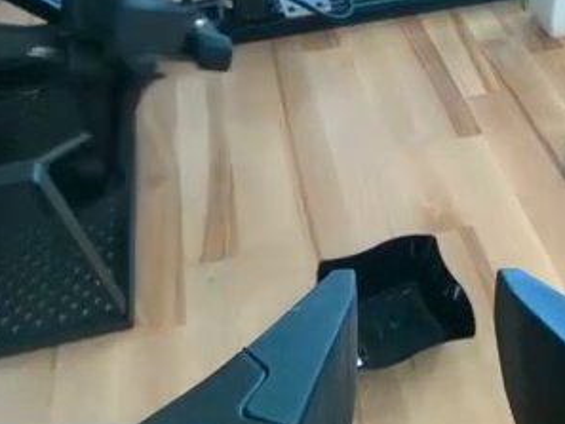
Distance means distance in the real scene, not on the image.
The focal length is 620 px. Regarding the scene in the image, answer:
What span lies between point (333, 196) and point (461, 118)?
14.4 cm

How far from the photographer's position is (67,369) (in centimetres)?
43.8

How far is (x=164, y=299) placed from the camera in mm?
463

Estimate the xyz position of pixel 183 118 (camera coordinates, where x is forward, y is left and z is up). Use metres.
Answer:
(0.596, 0.089, 0.087)

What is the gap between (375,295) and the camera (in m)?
0.430

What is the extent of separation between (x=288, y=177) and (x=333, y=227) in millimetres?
68

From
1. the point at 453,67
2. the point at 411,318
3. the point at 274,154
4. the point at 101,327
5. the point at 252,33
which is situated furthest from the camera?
the point at 252,33

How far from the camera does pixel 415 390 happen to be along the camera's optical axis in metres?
0.384

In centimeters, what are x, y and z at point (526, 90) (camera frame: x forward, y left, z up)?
(55.4, -22.9, 11.5)

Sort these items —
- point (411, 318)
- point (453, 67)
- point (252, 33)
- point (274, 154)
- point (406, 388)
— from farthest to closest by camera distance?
point (252, 33) → point (453, 67) → point (274, 154) → point (411, 318) → point (406, 388)

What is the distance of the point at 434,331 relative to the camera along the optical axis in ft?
1.325

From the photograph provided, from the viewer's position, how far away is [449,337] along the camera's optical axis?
39.3 cm

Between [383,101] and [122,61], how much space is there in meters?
0.234

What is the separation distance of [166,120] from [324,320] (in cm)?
53.5

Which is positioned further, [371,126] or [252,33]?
[252,33]

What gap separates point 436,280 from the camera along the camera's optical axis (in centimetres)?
40.7

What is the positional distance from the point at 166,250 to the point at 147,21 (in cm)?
17.0

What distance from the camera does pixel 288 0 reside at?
0.661 m

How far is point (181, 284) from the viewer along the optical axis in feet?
1.541

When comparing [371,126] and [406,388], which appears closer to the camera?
[406,388]

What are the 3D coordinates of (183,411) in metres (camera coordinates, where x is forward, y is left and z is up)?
(0.064, 0.009, -0.020)

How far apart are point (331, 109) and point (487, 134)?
14.5 centimetres

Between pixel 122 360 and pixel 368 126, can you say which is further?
pixel 368 126
